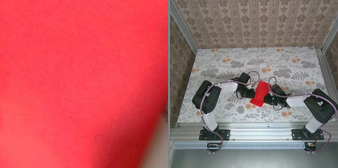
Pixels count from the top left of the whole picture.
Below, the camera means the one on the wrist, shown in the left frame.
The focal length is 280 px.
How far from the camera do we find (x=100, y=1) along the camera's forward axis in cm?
8.2

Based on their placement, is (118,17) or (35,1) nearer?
(118,17)

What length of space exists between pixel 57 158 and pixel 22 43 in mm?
45

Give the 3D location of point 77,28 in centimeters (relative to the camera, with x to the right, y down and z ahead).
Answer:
(-0.2, -1.7, 8.9)

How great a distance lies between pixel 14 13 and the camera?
107 millimetres

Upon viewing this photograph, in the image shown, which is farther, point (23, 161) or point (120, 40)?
point (23, 161)

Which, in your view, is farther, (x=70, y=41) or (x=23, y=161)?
(x=23, y=161)

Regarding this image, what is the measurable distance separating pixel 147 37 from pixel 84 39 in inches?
0.83

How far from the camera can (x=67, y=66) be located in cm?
9.3

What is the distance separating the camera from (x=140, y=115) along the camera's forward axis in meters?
0.078

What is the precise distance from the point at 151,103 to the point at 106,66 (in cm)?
1.7

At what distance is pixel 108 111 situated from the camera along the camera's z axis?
8.4 centimetres

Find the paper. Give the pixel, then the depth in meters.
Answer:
[83, 49], 0.088 meters

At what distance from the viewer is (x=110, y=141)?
8.4 centimetres

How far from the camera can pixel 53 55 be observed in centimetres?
9.6

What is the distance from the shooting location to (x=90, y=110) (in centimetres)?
8.8

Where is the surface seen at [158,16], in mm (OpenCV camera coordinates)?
(19, -17, 72)
